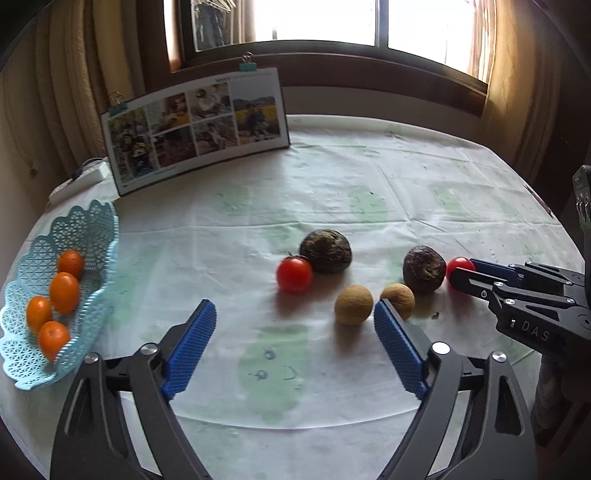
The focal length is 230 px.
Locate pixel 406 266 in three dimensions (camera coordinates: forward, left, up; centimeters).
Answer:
(16.3, -8.9, -1.9)

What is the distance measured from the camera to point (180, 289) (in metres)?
0.169

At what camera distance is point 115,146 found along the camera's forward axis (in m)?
0.243

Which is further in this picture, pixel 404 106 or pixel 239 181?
pixel 404 106

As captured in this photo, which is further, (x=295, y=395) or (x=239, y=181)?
(x=239, y=181)

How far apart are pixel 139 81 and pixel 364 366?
0.918m

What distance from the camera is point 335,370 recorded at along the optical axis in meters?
0.126

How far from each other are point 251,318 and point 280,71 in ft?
2.303

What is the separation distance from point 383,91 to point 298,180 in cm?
59.6

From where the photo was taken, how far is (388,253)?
0.631 feet

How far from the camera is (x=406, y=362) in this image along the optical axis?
0.071 m

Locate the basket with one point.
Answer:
[55, 295]

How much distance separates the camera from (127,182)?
0.274m

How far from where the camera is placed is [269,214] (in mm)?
231

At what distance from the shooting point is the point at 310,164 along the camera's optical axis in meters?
0.304

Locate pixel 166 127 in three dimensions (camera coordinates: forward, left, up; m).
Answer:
(0.266, 0.187, 0.169)

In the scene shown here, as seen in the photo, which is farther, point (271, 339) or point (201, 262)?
point (201, 262)

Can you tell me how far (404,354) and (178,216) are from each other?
0.248 metres
